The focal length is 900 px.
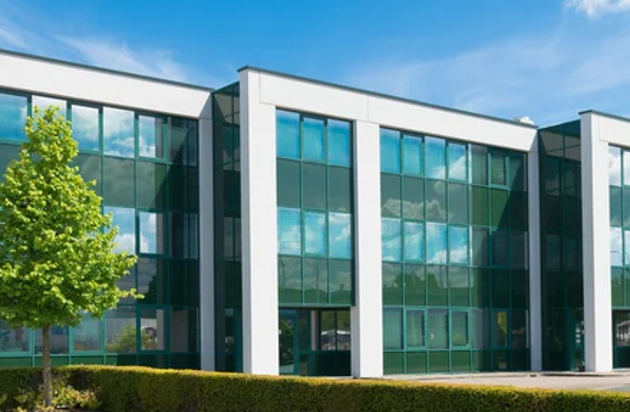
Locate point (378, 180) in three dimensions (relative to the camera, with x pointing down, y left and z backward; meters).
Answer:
(-0.88, -2.14, -30.83)

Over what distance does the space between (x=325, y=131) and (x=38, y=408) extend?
14043 millimetres

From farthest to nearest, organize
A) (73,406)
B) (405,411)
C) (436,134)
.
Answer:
(436,134) → (73,406) → (405,411)

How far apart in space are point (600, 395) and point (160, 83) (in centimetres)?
1942

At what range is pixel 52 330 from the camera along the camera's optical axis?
25.0 metres

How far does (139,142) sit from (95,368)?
30.7ft

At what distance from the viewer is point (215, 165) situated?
2914 cm

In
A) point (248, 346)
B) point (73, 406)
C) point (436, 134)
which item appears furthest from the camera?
point (436, 134)

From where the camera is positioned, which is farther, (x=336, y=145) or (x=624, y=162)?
(x=624, y=162)

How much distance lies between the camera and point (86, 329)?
85.2ft

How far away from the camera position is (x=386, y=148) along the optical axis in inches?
1243

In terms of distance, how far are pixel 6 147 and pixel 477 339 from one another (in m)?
18.3

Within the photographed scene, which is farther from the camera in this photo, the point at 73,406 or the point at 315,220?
the point at 315,220

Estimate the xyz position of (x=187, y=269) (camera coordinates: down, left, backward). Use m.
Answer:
(2.00, 4.05, -28.58)

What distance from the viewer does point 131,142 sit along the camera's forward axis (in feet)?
90.6

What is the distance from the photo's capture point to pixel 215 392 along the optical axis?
16.8m

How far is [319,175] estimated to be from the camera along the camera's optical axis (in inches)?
1160

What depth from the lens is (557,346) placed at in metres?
35.5

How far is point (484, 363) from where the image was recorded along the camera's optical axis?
1333 inches

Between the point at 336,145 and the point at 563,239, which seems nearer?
the point at 336,145

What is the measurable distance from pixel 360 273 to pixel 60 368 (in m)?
12.0

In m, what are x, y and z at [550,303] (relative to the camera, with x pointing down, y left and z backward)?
(3.80, -9.16, -35.71)

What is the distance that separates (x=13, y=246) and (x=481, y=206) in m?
20.0
